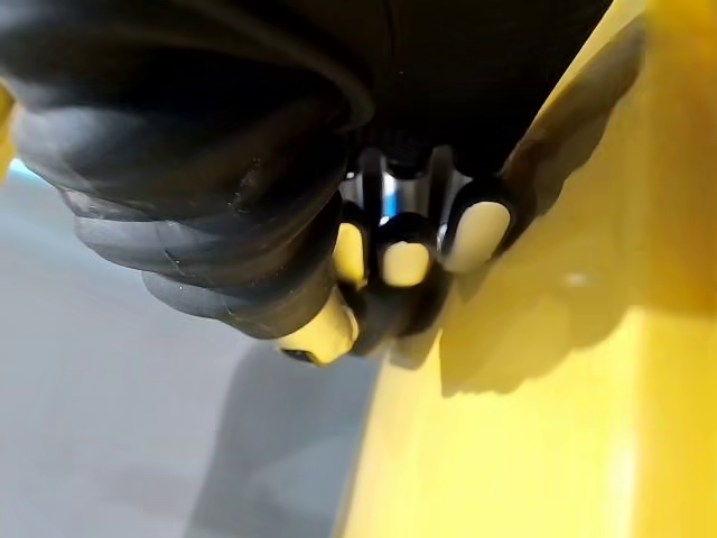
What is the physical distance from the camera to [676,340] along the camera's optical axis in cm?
9.0

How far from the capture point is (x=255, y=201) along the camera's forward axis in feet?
0.23

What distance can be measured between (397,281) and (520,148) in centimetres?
7.1

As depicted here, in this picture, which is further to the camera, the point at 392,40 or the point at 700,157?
the point at 700,157

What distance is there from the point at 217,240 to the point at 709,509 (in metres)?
0.12

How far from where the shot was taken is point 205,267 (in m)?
0.08

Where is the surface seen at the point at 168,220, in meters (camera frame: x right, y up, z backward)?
(-0.038, 0.013, -0.072)

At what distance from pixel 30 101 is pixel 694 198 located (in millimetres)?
155

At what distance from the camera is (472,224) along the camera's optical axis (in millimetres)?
110

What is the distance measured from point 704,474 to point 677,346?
3.6 centimetres

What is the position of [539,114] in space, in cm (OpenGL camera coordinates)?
(7.3, 6.5, -13.2)

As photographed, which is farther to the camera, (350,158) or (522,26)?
(350,158)

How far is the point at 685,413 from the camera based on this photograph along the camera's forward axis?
79mm

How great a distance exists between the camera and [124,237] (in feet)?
0.25

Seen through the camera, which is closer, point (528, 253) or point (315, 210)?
point (315, 210)

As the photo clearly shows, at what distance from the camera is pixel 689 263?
0.312ft

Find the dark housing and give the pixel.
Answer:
(493, 57)

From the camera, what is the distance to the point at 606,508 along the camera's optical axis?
0.08 metres
